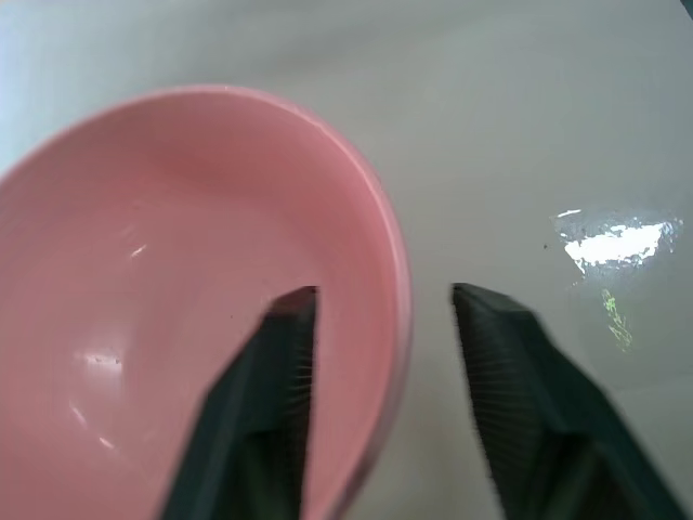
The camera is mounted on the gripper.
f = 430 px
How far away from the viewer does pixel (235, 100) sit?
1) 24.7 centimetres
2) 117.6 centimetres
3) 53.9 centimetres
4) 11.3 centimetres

4

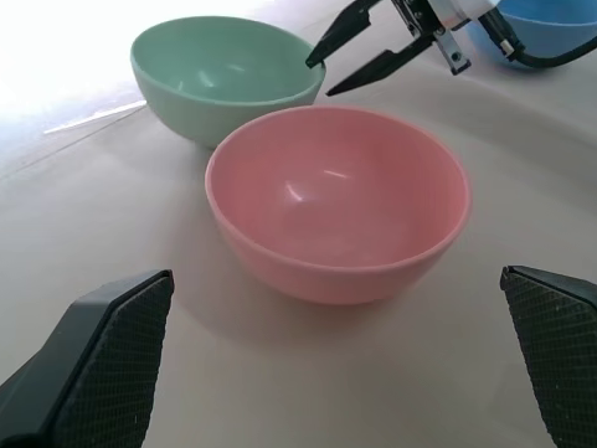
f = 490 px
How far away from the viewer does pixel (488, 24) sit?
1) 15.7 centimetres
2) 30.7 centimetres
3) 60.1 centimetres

2

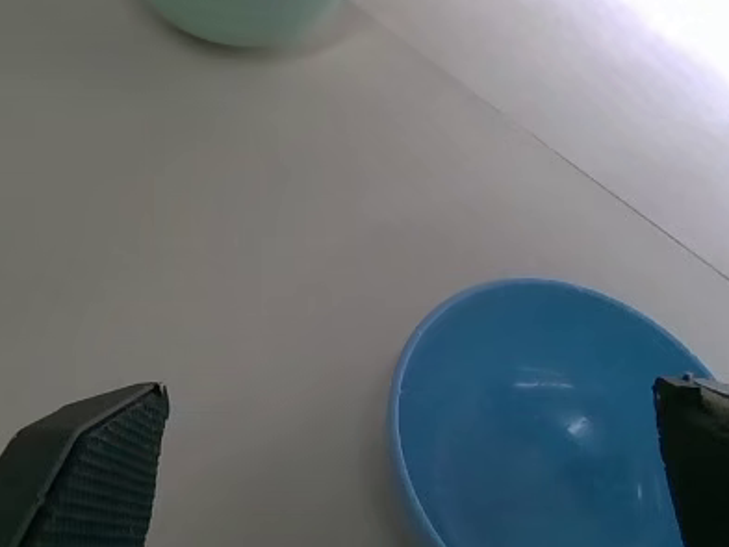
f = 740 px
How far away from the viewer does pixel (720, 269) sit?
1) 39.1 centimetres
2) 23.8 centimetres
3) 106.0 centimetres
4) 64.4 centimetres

1

